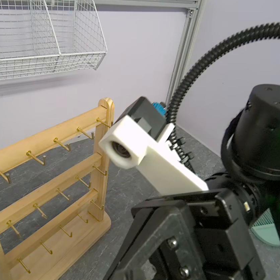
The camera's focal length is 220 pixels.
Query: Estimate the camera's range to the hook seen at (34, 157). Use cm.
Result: 26.7 centimetres
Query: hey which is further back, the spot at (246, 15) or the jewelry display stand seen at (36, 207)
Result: the spot at (246, 15)
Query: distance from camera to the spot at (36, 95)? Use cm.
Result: 62.0 centimetres
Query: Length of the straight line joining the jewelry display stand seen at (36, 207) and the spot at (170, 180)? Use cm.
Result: 23.2 centimetres
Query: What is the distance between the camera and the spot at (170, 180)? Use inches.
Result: 7.0 inches
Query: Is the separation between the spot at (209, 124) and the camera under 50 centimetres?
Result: no
